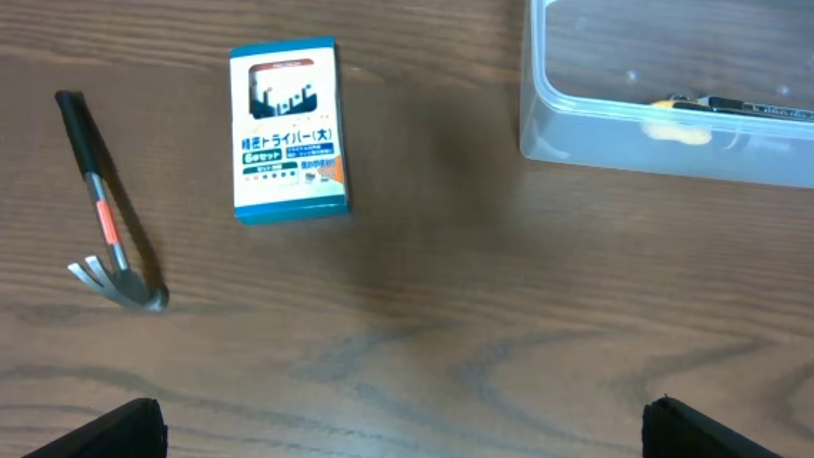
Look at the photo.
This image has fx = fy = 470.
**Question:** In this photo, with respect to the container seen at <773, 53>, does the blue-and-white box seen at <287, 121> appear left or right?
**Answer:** left

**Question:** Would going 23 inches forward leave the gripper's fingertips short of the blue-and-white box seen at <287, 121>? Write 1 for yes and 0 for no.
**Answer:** 0

